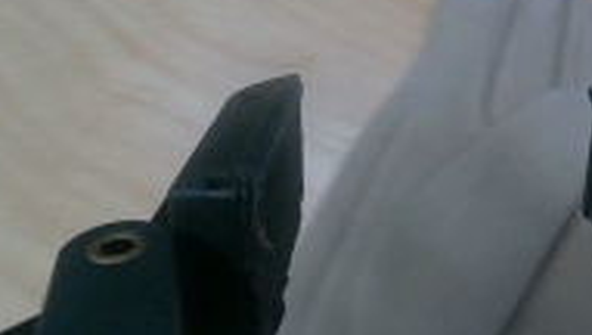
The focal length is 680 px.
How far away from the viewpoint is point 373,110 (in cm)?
21.0

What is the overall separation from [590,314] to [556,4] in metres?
0.100

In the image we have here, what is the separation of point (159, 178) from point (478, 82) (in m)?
0.100

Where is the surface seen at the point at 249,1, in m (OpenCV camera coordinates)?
(-0.016, -0.060, 0.242)

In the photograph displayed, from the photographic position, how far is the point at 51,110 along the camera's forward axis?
0.752 ft

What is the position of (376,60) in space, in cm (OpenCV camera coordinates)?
(2.7, -3.6, 22.0)

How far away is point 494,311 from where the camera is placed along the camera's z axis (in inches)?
6.45

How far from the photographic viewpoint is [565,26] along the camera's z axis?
0.204 meters

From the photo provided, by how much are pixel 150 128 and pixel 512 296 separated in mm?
121

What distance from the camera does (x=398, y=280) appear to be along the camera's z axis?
0.174 meters

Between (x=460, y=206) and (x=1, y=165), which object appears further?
(x=1, y=165)

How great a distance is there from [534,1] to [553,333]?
0.344ft

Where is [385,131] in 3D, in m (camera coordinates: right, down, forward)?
(0.028, -0.011, 0.203)

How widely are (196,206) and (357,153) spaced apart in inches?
5.24

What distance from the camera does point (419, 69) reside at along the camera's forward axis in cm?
20.9

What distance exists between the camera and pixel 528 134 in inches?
7.08

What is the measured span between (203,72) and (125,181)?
0.145 ft

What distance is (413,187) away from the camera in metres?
0.187

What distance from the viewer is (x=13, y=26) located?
25.1cm

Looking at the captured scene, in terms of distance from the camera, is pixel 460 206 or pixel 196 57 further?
pixel 196 57

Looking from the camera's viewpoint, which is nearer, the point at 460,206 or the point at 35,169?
the point at 460,206
